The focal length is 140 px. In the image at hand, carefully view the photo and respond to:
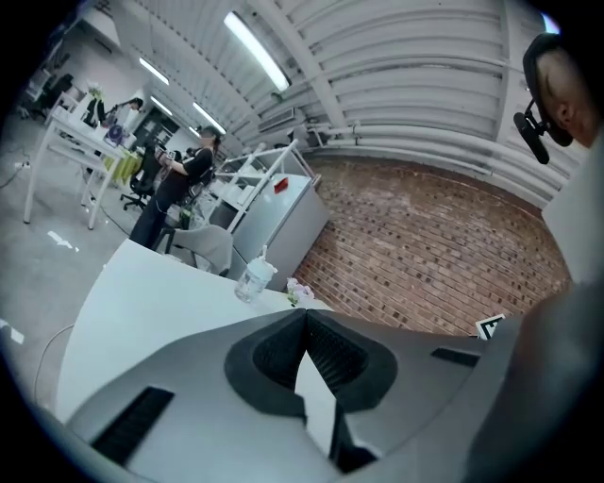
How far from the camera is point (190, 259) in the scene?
1.737 metres

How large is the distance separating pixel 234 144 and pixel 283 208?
15.659 ft

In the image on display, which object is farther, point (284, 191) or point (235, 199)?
point (235, 199)

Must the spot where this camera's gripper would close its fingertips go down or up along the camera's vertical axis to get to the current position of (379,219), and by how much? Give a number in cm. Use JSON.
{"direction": "up", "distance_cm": 25.3}

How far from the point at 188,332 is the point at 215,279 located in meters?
0.270

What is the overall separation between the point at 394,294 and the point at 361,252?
0.473 m

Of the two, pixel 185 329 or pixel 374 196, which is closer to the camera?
pixel 185 329

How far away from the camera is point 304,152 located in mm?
2473

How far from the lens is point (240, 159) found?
2631mm

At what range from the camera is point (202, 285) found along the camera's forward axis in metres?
0.378

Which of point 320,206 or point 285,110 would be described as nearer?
point 320,206

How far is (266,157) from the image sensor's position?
189.8 centimetres

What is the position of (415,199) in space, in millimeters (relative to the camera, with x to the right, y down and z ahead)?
(1120, -401, 1203)

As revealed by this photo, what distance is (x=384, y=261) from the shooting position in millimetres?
1153

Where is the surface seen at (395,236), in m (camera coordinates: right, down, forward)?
(0.838, -0.026, 1.184)

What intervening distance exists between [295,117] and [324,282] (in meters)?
2.466

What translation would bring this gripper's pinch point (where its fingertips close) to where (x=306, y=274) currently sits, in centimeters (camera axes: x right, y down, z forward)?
(0.8, 32.9, 137.7)

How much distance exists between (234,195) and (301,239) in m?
1.206

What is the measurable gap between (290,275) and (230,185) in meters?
1.720

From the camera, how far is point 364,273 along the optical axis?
1.201 meters

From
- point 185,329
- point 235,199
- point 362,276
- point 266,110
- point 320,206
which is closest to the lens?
point 185,329

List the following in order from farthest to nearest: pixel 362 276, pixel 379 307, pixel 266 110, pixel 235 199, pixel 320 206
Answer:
pixel 266 110 > pixel 235 199 > pixel 320 206 > pixel 362 276 > pixel 379 307

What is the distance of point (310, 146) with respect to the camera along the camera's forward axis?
2257 mm

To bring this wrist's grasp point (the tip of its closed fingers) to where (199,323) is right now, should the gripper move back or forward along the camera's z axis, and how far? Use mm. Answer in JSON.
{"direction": "forward", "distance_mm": 140}

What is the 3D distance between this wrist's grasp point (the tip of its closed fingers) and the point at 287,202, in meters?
1.096

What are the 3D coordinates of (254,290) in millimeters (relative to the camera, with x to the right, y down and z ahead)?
(-176, 178, 467)

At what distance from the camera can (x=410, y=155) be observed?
132.9 cm
